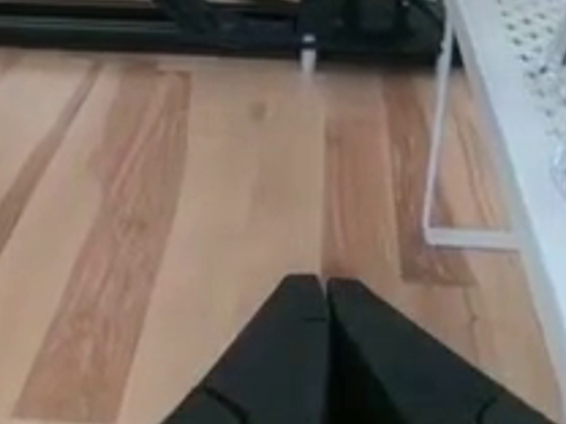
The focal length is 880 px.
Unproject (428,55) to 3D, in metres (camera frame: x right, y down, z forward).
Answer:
(0.114, -0.125, 0.705)

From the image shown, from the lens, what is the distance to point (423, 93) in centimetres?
68.1

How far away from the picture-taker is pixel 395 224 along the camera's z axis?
0.53 meters

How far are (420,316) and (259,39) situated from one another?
13.22 inches

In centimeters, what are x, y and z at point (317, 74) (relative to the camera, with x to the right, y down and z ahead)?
(2.6, -11.0, 70.4)

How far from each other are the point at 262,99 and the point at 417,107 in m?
0.12

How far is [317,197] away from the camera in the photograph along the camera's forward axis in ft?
1.81

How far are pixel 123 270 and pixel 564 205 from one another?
28.0 centimetres

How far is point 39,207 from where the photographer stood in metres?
0.53

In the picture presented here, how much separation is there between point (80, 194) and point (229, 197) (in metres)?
0.09

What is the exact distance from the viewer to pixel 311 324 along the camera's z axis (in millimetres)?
88

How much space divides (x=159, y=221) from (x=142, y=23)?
0.28 metres

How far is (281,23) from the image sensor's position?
735mm

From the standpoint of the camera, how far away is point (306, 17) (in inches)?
28.56

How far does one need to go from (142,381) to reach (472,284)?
18.5cm

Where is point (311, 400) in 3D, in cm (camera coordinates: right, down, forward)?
(0.2, 1.5, 7.3)

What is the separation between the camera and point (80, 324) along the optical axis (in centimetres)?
44.1

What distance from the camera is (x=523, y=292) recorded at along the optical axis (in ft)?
1.57
